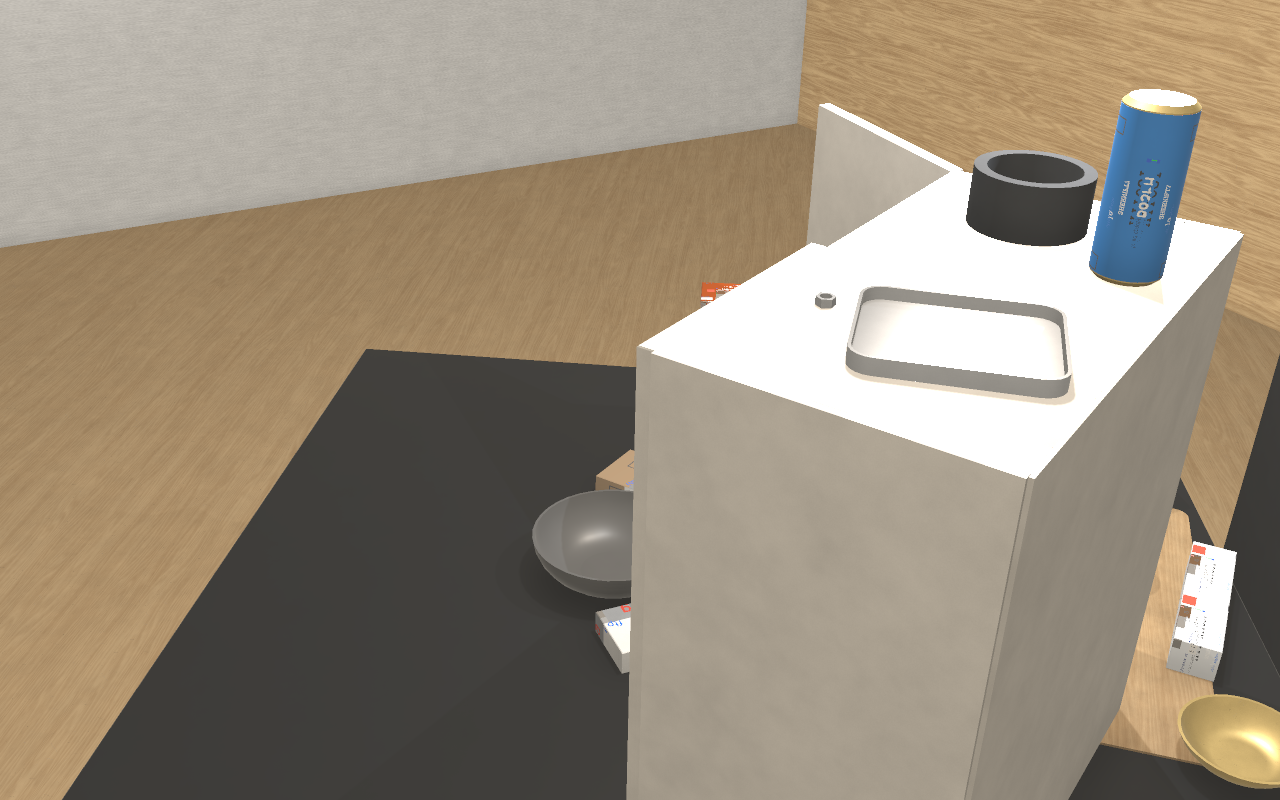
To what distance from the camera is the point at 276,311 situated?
3677mm

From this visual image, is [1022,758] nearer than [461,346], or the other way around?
[1022,758]

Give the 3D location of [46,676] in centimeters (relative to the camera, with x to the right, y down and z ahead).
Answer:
(-106.3, 49.5, 229.3)

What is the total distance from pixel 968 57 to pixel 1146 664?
3566mm

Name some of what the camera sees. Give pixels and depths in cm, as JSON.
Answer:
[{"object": "tray", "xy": [960, 341], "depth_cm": 84.4}, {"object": "can", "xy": [1144, 186], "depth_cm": 90.1}]

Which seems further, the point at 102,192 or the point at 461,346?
the point at 102,192

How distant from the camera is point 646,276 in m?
3.963

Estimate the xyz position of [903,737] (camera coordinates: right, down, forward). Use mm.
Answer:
(169, 217, 823)

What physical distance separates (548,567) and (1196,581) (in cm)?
71.2

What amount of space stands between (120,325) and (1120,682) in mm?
3063

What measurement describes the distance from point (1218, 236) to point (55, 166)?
3832 mm

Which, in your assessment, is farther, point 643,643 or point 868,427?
point 643,643

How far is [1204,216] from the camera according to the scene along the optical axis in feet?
12.585

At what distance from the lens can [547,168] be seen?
15.957 ft

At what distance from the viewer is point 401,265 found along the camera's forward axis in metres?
3.997

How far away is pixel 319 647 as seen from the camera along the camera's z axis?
1.341 metres

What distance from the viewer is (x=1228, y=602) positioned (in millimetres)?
1374

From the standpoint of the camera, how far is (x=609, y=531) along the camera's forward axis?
4.978 feet
